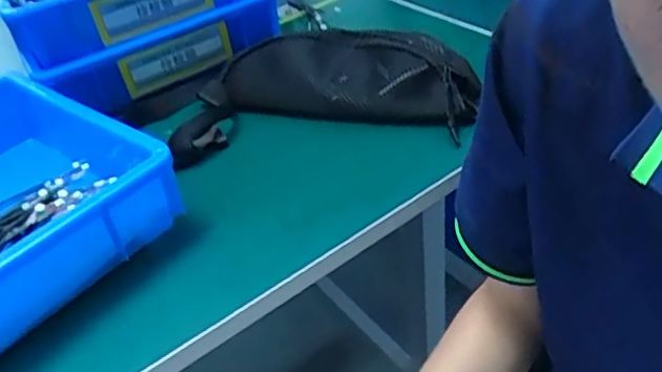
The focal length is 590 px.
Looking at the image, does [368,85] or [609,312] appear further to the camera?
[368,85]

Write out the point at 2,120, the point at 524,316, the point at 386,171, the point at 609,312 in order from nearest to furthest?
1. the point at 609,312
2. the point at 524,316
3. the point at 386,171
4. the point at 2,120

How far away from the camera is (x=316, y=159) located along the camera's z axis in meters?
0.54

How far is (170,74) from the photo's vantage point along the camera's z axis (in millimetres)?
663

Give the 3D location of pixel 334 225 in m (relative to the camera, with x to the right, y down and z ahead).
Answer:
(0.003, 0.031, 0.464)

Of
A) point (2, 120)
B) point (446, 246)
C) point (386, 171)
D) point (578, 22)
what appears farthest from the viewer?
point (446, 246)

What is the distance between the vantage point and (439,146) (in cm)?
52.6

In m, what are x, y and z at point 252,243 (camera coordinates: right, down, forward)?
(-0.063, 0.046, 0.472)

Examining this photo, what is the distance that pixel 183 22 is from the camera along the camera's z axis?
2.109 feet

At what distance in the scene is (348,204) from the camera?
0.48 meters

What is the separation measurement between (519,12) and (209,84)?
0.39 meters

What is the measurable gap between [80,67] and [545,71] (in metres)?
0.50

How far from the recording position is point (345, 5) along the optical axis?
0.80 metres

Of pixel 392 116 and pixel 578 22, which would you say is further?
pixel 392 116

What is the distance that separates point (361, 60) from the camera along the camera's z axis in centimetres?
57.5

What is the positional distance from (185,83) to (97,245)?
277mm

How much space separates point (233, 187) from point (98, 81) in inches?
10.67

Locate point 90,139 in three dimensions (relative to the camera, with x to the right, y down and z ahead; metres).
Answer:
(-0.231, -0.045, 0.568)

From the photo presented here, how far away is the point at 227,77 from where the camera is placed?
2.015 feet

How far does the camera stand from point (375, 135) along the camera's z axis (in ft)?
1.79

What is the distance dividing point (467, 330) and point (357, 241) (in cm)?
10.6

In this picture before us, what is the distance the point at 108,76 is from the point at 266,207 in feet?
1.02
